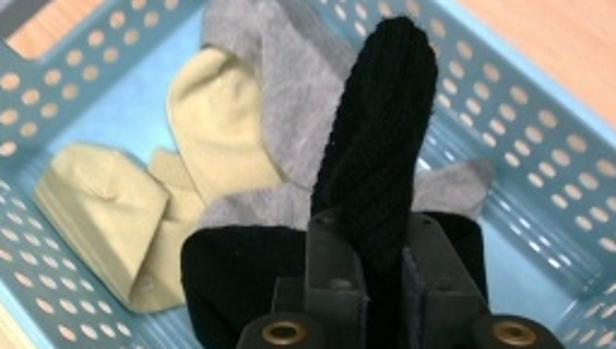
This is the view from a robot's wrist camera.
Input: Distance of the point at (104, 261) from the lens in centimetres?
Output: ~26.5 cm.
Input: Say the depth of the pale yellow sock at (140, 203). (in centimetres)
Answer null if you can't see it.
Output: ~27.7 cm.
